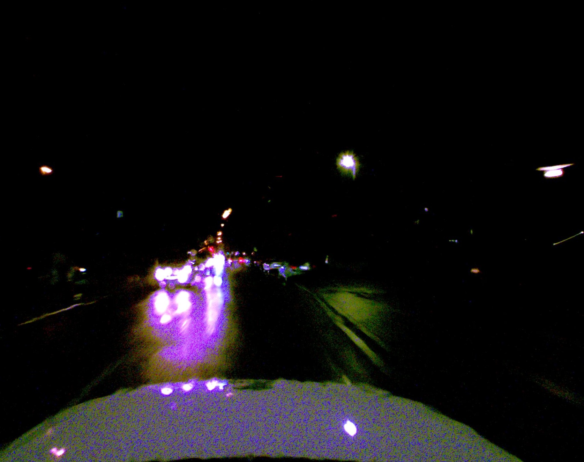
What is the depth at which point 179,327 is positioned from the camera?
7.05 m

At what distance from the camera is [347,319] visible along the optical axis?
7929 mm

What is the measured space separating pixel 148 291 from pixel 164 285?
191 centimetres

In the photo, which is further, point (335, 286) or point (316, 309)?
point (335, 286)

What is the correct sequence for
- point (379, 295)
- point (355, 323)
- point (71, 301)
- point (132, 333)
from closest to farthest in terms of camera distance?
point (132, 333), point (355, 323), point (71, 301), point (379, 295)

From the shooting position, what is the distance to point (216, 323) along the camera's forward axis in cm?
752

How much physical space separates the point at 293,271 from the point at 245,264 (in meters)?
44.3

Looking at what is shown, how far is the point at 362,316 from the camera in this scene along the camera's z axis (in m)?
8.11

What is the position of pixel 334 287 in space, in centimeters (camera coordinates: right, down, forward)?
(213, 284, 1770)

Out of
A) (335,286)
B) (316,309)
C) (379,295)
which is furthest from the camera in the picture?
(335,286)

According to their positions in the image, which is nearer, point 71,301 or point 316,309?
point 316,309

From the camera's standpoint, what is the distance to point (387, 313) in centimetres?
881

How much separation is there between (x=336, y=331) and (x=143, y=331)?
3.92 m

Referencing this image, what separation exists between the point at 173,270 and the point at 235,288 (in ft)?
11.5

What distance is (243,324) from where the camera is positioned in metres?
7.36

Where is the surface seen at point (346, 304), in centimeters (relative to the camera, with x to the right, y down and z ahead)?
(162, 218, 1049)

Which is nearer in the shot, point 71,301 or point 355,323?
point 355,323

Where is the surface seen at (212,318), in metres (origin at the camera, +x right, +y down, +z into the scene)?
(-1.94, 2.10, 8.00)

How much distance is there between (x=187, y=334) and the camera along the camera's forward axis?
6.46 metres

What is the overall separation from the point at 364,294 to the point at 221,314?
6617mm

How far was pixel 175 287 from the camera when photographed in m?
16.5

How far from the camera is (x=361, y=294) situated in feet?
45.6

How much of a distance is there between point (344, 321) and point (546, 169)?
1287cm
